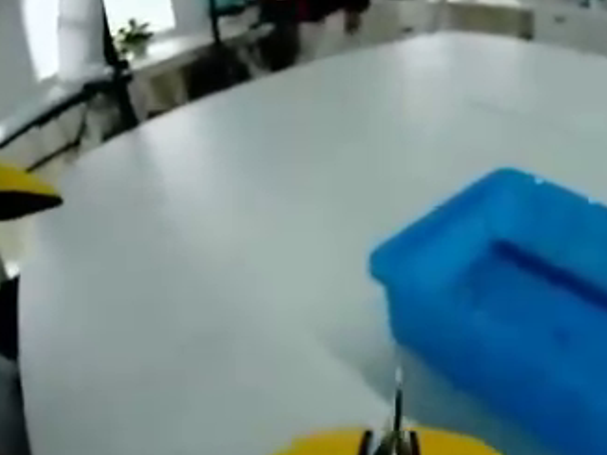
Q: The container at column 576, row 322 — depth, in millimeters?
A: Around 174 mm.
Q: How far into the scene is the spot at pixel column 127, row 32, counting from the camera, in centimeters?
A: 265.2 cm, roughly.
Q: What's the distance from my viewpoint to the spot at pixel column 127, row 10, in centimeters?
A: It's about 350.5 cm away.
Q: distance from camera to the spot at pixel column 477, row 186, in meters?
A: About 0.212 m from the camera.
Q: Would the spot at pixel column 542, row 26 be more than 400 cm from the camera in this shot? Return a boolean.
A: false
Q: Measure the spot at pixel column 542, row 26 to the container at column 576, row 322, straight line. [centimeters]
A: I get 269.7 cm.
